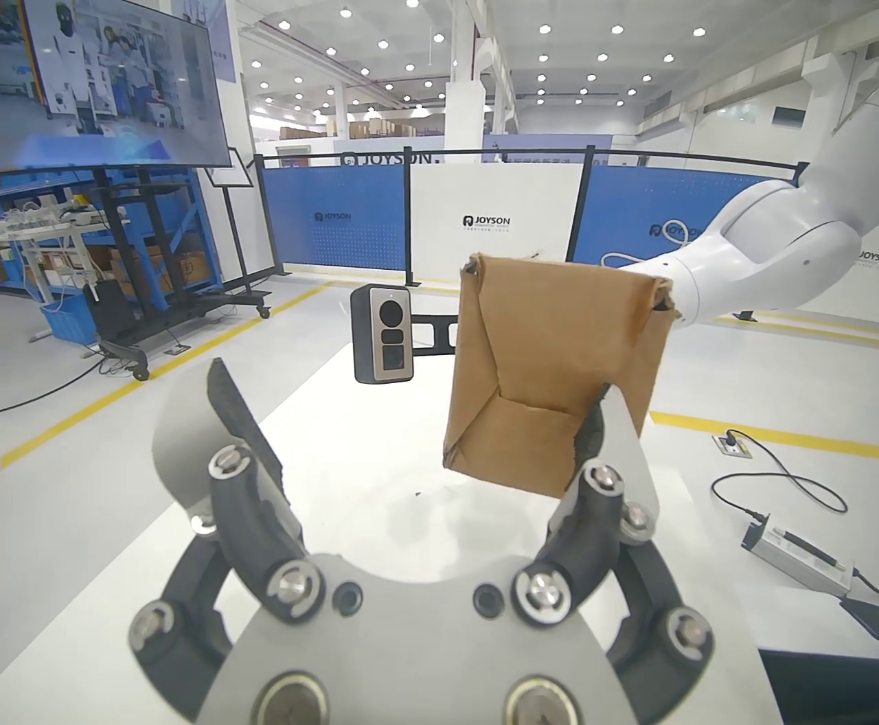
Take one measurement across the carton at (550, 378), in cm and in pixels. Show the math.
Physical span ≈ 7.3 cm
Endpoints: (454, 369), (652, 389)
Apparent span = √((652 - 454)² + (389 - 369)²) = 199 px
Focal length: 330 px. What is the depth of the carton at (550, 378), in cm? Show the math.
Depth = focal length × physical span / apparent span = 330 × 7.3 / 199 = 12.1 cm
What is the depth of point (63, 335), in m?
2.124
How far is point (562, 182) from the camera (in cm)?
242.5
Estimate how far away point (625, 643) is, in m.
0.063
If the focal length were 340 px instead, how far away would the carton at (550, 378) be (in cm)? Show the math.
Depth = focal length × physical span / apparent span = 340 × 7.3 / 199 = 12.5 cm
